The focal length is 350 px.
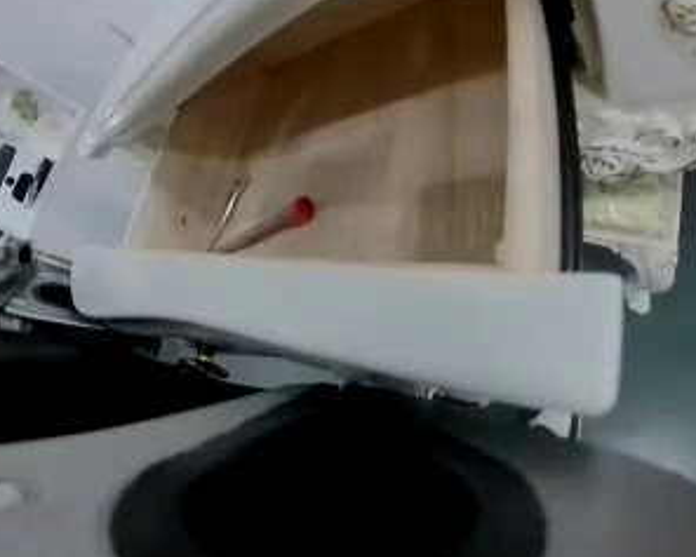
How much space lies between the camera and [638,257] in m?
0.341

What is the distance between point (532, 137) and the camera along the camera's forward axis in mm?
86

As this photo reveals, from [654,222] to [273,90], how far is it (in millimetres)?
420

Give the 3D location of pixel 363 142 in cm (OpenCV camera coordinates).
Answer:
(1.2, -9.9, 24.6)

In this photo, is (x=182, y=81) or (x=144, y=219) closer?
(x=182, y=81)

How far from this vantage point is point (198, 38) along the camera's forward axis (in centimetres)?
14.3

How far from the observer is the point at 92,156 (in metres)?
0.333

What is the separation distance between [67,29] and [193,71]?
93.1 cm

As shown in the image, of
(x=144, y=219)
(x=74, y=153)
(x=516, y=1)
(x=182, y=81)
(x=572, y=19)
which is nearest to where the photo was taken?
(x=516, y=1)

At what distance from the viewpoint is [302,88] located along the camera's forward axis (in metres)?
0.301

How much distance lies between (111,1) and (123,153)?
662mm

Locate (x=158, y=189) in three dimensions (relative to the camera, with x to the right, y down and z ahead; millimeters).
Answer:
(-173, -77, 291)

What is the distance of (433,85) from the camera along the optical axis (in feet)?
0.698

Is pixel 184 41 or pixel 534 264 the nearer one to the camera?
pixel 534 264

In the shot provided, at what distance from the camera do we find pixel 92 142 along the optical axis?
31.1cm

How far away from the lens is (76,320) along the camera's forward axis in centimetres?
26.3

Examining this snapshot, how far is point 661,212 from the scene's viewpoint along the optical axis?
0.292 m

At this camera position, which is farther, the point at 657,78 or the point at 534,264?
the point at 657,78

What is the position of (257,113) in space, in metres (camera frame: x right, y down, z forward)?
(-0.097, -0.173, 0.343)

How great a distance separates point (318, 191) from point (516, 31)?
193 millimetres

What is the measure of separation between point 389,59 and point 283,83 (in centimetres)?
13.4

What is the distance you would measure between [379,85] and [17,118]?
5.066 ft

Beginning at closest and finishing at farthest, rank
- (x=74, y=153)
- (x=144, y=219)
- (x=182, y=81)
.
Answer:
1. (x=182, y=81)
2. (x=144, y=219)
3. (x=74, y=153)
